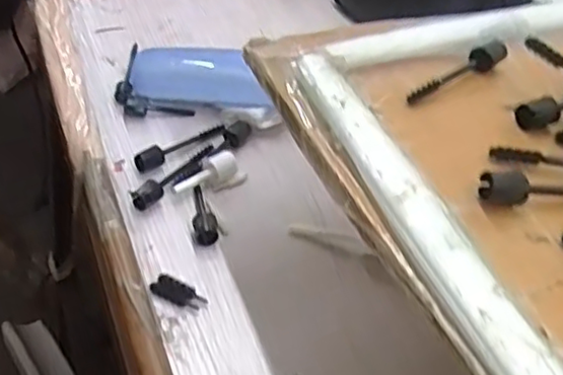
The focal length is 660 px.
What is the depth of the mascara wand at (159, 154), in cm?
53.9
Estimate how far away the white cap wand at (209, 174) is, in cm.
51.7
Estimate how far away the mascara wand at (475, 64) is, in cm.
41.5
